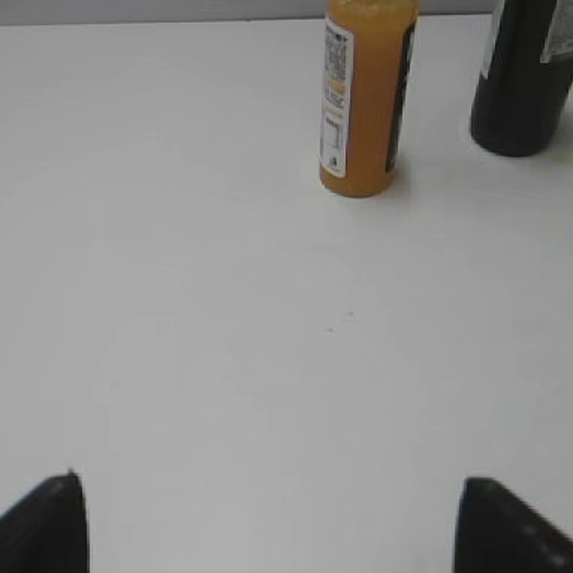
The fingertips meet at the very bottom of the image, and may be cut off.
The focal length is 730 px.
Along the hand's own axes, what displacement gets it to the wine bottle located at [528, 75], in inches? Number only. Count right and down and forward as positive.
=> +6.7, -2.3, +15.7
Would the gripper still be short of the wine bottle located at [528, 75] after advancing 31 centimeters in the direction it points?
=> yes
